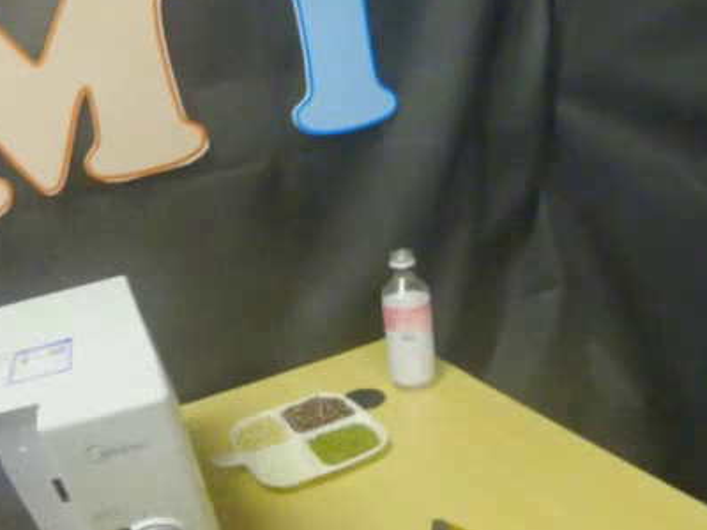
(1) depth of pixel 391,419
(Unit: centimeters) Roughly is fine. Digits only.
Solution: 65
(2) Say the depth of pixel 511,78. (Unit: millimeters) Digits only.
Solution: 867
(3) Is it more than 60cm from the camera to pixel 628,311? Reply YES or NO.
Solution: YES
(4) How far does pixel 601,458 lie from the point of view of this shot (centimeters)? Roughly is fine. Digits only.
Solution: 52
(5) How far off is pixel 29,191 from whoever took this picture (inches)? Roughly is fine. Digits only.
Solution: 23
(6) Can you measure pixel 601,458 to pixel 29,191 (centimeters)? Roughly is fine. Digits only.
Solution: 71
